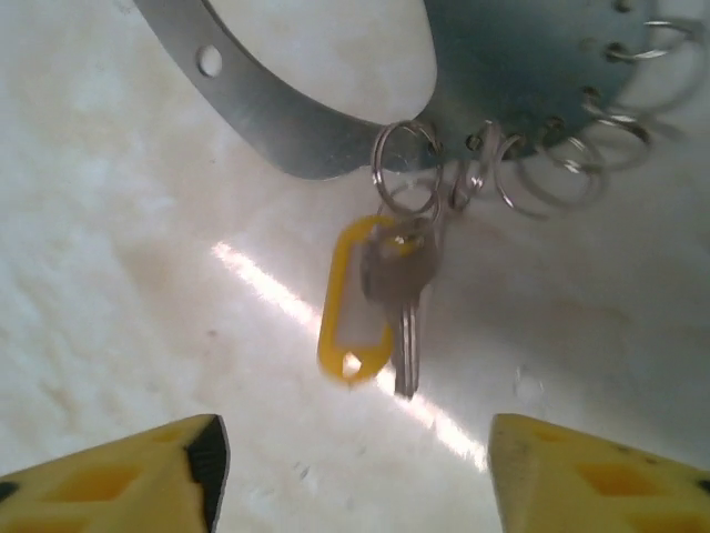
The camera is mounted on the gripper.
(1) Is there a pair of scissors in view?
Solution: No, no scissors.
(2) distance from camera to the glossy yellow plastic tag at (353,322) in mm? Just the number.
Solution: 129
(3) The glossy yellow plastic tag at (353,322) to point (581,221), how far in mm? Just the number.
Solution: 66
(4) How much distance separates the camera from the key at (407,339) in mm? Just the number.
Solution: 124
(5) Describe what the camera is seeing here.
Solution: A key and a yellow plastic tag hang from a ring on a flat grey metal holder with several other rings, with the yellow gripper fingers at the bottom edge.
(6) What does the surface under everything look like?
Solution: It's a pale cream, mottled surface with a bright streak of light across it.
